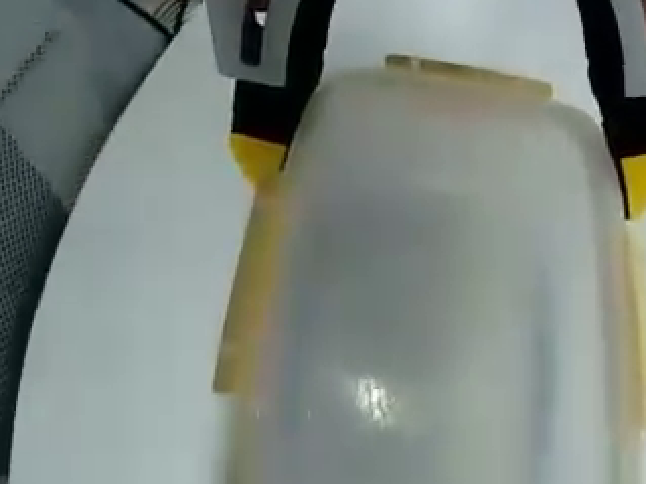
Checking point (x=572, y=23) against point (x=213, y=181), the one with less depth is point (x=213, y=181).
The depth of point (x=266, y=3) is 4 inches.
Of point (x=205, y=316) and point (x=511, y=31), the one in front from the camera's view is point (x=205, y=316).
Point (x=108, y=316) lies at roughly 7 inches from the camera.
Point (x=205, y=227) sits 8 inches from the camera.
Point (x=572, y=23) and point (x=108, y=316) are 15 inches apart.
A string stretched from point (x=266, y=3) to point (x=205, y=316) would measure 5 inches.
